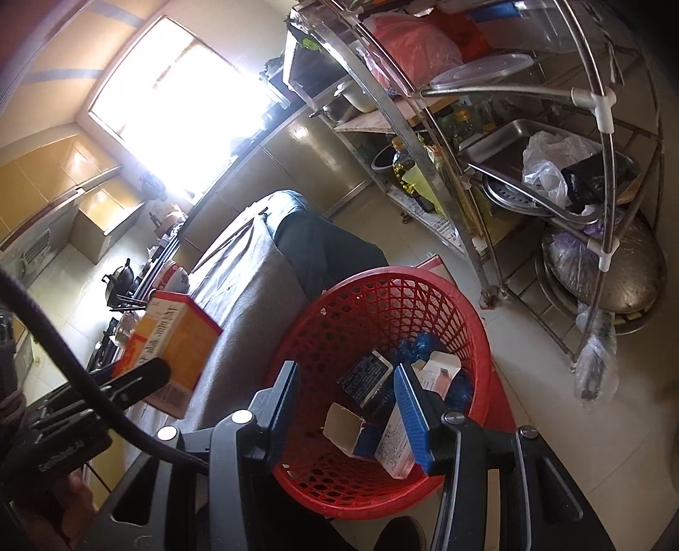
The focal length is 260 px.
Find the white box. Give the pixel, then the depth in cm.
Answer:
(397, 441), 21.0 cm

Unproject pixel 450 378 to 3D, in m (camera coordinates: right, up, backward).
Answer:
(0.093, -0.070, -0.208)

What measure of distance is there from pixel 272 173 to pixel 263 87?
3.022 ft

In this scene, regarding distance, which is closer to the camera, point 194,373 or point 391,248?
point 194,373

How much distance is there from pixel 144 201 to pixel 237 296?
7.687 ft

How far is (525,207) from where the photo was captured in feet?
0.960

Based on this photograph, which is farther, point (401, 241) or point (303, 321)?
point (401, 241)

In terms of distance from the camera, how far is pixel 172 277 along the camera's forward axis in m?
0.698

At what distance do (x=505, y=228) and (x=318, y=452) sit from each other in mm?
671

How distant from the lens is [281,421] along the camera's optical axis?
85 millimetres

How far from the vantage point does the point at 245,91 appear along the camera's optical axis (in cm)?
153.3

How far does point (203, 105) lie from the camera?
1492 millimetres

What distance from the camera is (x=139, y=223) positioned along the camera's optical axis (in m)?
1.851

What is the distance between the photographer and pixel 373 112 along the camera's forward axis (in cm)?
61.1

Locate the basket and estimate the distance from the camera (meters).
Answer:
(478, 331), 0.166 meters

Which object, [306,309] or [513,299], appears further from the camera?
[513,299]

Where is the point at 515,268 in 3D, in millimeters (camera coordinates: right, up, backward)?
(507, 91, -649)

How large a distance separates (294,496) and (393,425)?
11.5 centimetres

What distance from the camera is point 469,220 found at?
1.907 feet
